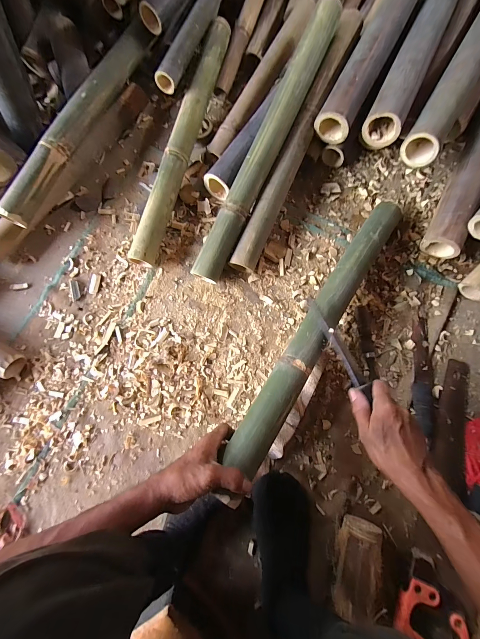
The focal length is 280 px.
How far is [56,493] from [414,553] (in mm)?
662

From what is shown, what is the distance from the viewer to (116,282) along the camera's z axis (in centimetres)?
62.9

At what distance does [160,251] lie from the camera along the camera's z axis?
2.091ft

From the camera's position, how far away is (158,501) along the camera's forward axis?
346 mm

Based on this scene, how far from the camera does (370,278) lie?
61.4cm

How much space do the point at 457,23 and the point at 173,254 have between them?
32.80 inches

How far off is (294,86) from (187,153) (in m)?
0.27

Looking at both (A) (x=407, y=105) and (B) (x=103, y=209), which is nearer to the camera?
(A) (x=407, y=105)

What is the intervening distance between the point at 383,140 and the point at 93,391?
0.81 m

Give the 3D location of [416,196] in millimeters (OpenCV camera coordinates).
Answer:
(417, -291, 657)

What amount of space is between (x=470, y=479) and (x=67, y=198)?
1.04 m

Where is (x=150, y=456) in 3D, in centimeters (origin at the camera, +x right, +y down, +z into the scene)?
(-17.6, 27.0, 54.6)

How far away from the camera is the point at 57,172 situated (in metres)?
0.60

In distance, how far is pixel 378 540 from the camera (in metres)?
0.46

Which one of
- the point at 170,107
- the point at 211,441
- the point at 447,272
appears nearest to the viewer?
the point at 211,441

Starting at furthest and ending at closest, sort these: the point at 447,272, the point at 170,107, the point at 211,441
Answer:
1. the point at 170,107
2. the point at 447,272
3. the point at 211,441

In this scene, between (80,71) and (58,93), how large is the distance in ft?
0.37

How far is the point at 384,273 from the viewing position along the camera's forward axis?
614mm

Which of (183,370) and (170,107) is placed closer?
(183,370)

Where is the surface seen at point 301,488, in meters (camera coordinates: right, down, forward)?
(0.114, 0.317, 0.520)

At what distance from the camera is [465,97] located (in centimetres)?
56.5

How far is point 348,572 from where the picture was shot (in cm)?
45.5
